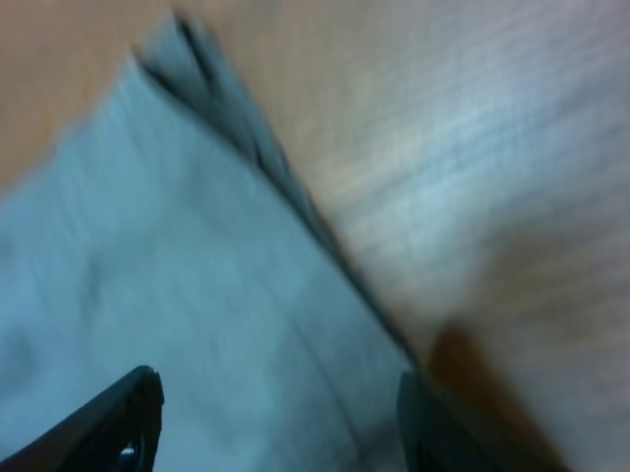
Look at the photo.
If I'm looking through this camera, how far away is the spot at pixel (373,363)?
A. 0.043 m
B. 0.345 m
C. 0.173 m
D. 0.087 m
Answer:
C
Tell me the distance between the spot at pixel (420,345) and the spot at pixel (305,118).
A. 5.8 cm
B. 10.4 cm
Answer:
B
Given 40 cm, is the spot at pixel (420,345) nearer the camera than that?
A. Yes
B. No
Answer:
A
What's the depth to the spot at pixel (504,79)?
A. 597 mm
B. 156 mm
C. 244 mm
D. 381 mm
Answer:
B
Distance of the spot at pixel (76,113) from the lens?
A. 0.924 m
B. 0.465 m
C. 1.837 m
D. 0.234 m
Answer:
D
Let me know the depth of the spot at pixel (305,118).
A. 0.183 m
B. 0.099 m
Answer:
A
